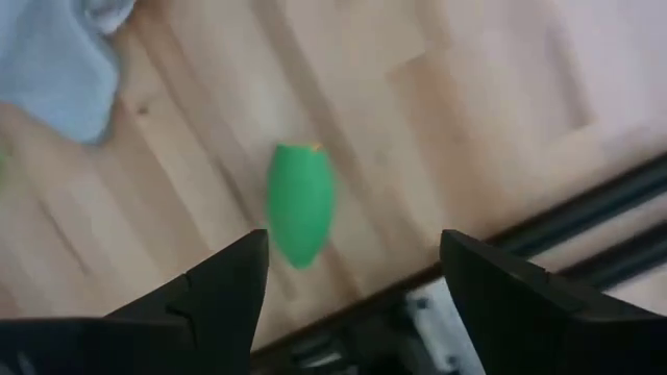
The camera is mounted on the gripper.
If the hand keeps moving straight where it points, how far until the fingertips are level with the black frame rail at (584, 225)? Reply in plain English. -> I'd say 12.6 centimeters.
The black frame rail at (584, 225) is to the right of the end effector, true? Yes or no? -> yes
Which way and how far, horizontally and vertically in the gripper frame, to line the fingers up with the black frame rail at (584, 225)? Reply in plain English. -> It's 17.3 centimeters to the right and 5.7 centimeters down.
